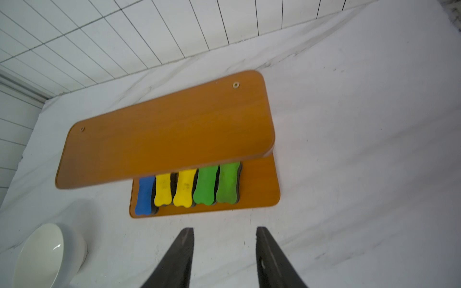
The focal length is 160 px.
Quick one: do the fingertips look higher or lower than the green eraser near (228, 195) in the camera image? Lower.
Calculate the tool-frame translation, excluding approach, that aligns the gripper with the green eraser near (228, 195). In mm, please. Right 4 mm / down 98 mm.
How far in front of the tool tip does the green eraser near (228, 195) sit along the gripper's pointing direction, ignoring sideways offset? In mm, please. 137 mm.
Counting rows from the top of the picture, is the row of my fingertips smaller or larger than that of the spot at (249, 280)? Smaller.
